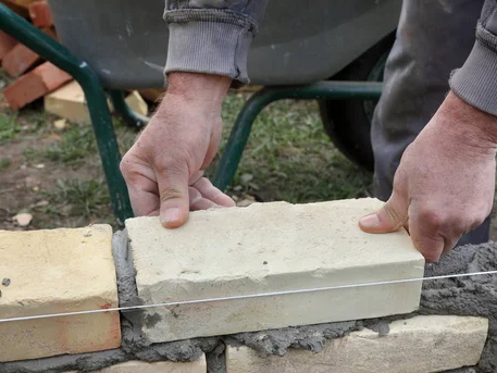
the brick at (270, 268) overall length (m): 0.23
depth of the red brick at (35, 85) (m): 1.85
